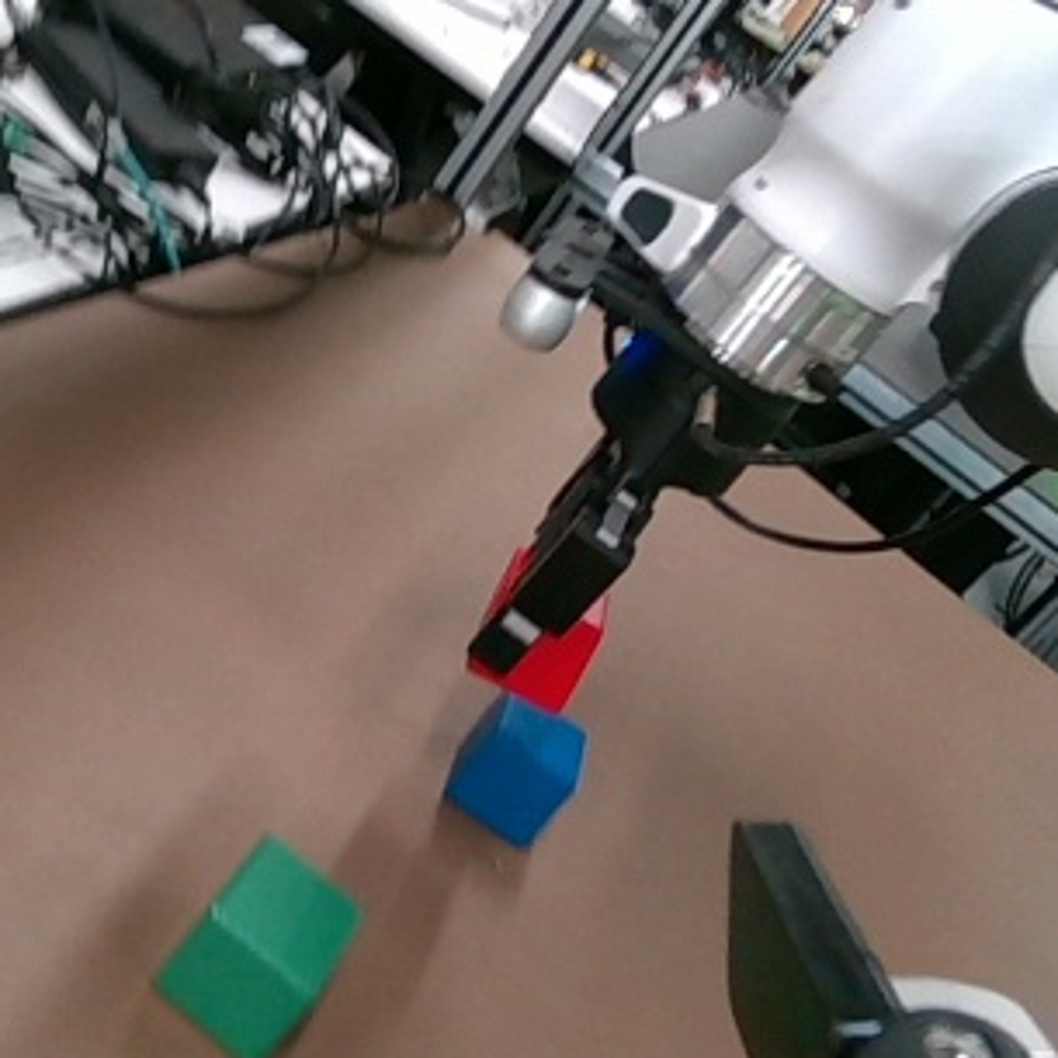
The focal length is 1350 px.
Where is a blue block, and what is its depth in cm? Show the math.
Location: (522, 761)
Endpoints: (483, 820), (552, 716)
Size in pixels = √((552 − 483)² + (820 − 716)²) = 125 px
Actual size ≈ 6.2 cm
Distance from the camera = focal length × actual size / size in pixels = 1350 × 6.2 / 125 = 67.0 cm
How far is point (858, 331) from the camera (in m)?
0.507
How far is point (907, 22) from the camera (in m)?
0.480
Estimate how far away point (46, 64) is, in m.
1.097
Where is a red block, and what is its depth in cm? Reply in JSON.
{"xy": [553, 671], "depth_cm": 63.5}
